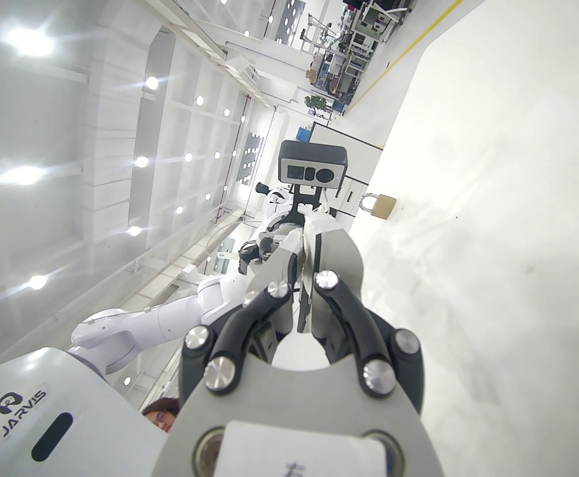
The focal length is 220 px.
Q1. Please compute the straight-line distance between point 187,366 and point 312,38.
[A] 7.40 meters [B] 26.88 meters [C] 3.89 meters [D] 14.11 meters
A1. [A] 7.40 meters

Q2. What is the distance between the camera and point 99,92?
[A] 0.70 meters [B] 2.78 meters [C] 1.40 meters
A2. [B] 2.78 meters

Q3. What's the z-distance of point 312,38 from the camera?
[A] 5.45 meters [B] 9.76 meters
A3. [A] 5.45 meters

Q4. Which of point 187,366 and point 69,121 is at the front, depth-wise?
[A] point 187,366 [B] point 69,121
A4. [A] point 187,366

